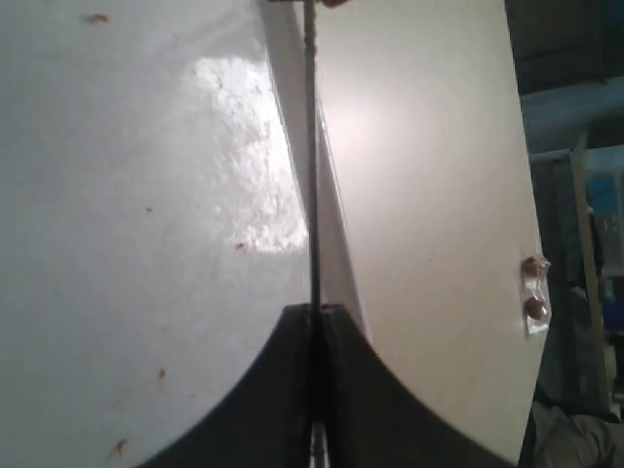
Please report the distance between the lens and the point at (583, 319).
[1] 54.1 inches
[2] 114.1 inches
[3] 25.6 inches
1

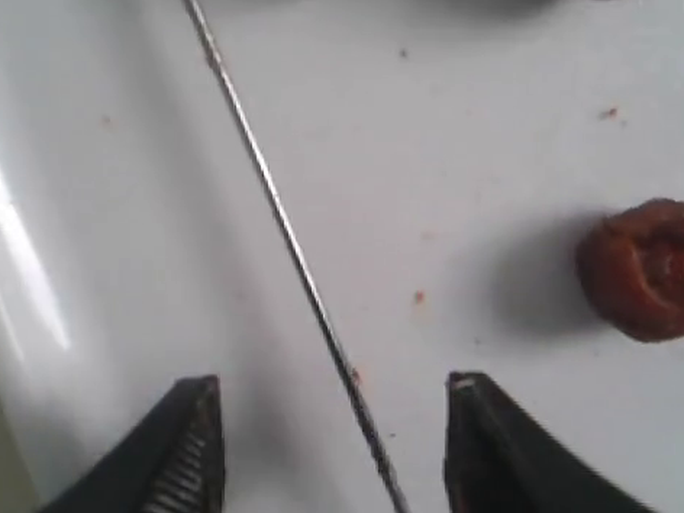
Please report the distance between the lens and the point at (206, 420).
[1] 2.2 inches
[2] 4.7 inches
2

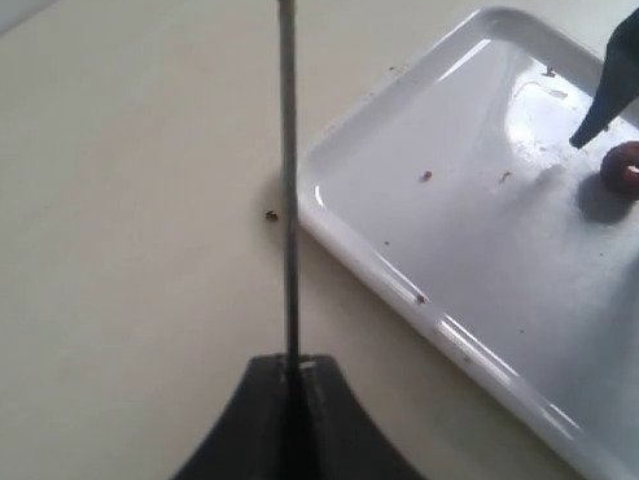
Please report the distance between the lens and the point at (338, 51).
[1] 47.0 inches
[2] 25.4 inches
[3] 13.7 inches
3

